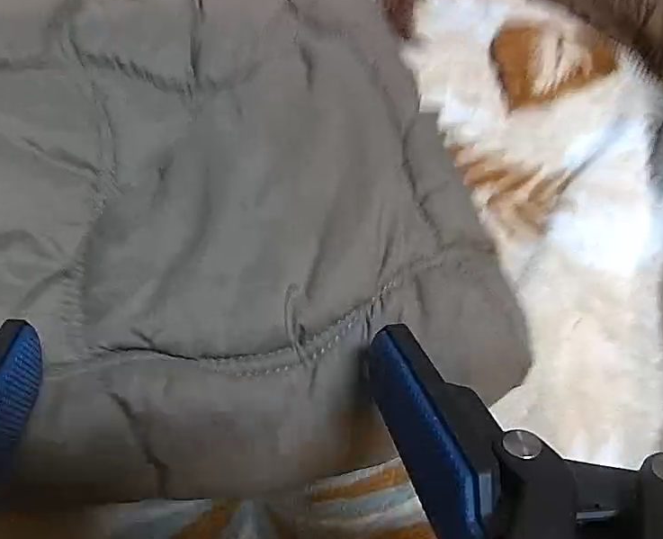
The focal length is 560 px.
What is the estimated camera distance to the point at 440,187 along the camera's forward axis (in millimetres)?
172

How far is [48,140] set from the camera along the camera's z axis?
0.14m

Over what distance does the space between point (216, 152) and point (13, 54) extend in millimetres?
79

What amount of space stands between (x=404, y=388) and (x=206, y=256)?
0.07 m

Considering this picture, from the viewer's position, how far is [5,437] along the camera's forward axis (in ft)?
0.28

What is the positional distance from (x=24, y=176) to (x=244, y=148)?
0.218 feet

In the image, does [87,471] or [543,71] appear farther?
[543,71]

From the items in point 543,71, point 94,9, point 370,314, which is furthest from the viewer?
point 543,71

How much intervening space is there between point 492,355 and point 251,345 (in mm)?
68

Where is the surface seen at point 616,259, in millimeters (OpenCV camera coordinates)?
(142, 1, 248)

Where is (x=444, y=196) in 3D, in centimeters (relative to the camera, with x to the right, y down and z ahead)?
(3.6, -2.2, 17.1)

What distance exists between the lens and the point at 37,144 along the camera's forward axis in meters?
0.14

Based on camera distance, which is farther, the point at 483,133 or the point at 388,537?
the point at 483,133

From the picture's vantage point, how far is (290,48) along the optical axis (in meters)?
0.20

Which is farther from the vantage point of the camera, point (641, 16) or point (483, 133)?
point (641, 16)

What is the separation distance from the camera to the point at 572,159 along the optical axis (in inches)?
11.92

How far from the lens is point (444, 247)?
0.526 ft

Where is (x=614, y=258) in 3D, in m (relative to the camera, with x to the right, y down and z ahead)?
(0.141, 0.000, 0.248)

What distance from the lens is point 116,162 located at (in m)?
0.15

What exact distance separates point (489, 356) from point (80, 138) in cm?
13.5

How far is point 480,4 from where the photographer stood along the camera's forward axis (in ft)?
1.46

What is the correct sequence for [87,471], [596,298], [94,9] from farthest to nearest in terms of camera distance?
[596,298]
[94,9]
[87,471]
